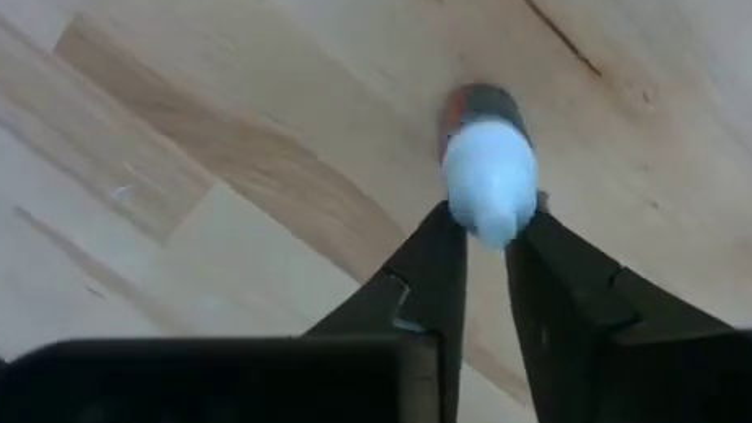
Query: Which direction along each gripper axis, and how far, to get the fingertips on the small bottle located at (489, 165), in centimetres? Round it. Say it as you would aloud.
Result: left by zero centimetres, then up by two centimetres, then back by one centimetre
